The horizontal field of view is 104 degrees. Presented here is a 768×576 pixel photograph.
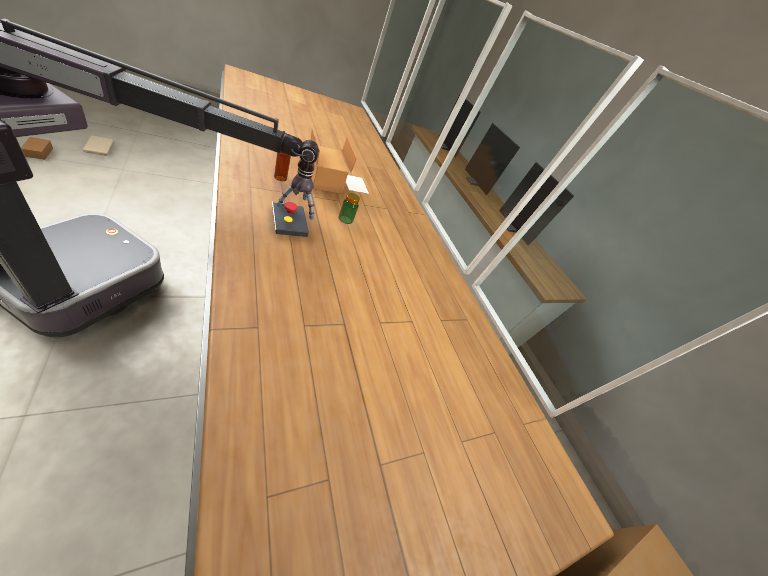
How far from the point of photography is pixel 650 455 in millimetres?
1836

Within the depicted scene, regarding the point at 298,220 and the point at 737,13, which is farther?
the point at 737,13

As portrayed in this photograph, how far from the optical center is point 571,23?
7.583 ft

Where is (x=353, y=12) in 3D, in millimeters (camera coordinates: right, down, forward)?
(-341, -3084, 3375)

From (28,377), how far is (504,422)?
1.911m

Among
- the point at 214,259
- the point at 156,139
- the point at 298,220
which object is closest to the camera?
the point at 214,259

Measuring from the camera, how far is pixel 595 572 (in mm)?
882

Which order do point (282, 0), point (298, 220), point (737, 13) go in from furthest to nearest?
point (282, 0), point (737, 13), point (298, 220)

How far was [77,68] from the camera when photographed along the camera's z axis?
90.6 cm

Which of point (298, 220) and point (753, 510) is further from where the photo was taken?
point (753, 510)

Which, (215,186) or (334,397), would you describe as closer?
(334,397)

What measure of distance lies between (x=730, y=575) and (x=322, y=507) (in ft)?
7.554

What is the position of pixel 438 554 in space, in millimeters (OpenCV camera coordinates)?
(128, 627, 710)

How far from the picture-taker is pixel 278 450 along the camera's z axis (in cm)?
72.9

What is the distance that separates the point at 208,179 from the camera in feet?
8.216

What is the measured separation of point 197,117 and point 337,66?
11.321 ft

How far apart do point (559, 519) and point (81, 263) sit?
2133 mm

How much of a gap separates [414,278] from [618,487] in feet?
6.297

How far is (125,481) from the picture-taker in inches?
45.80

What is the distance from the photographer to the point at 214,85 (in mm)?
3516

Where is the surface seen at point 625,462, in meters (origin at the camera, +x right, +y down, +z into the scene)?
(1.561, 1.128, 1.949)

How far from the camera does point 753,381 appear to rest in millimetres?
1483

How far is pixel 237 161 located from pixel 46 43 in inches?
25.21
